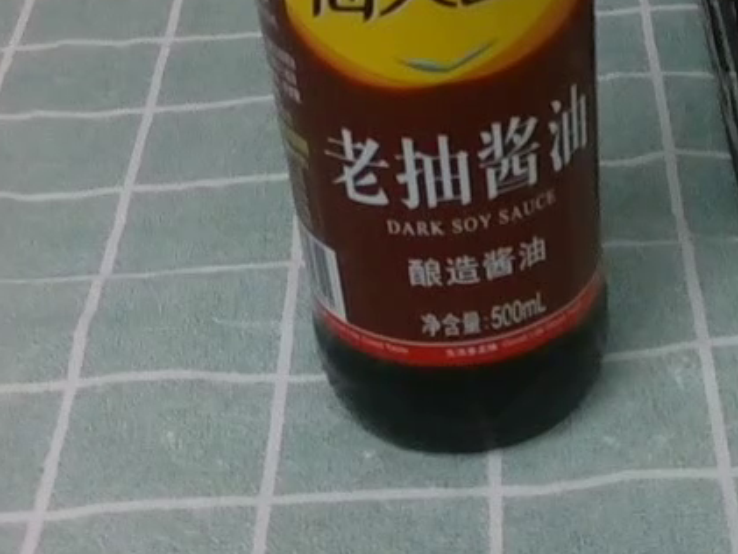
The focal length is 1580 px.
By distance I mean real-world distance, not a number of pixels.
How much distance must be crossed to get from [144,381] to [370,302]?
8.0 centimetres

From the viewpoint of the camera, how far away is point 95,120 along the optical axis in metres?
0.452

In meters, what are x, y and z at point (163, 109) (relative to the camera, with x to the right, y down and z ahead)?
(-0.057, -0.046, 0.453)

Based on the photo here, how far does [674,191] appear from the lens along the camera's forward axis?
395 millimetres

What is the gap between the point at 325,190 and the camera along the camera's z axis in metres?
0.290

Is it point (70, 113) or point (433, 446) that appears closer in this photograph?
point (433, 446)

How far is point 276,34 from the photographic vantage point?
0.902 ft

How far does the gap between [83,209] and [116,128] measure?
38mm

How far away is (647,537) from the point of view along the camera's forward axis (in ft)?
1.002

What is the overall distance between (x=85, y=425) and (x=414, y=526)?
8.1 cm

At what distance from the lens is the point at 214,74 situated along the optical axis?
466 mm

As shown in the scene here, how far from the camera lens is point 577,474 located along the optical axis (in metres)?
0.321

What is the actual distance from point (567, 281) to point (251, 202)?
129mm

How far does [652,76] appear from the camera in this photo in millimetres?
439

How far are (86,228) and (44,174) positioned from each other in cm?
3.1

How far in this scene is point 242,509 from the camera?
0.325m

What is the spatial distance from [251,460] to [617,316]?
0.295ft

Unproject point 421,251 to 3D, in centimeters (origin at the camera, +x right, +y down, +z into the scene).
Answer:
(1.0, -0.5, 28.9)

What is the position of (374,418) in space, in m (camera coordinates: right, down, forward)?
(0.001, 0.029, 0.328)
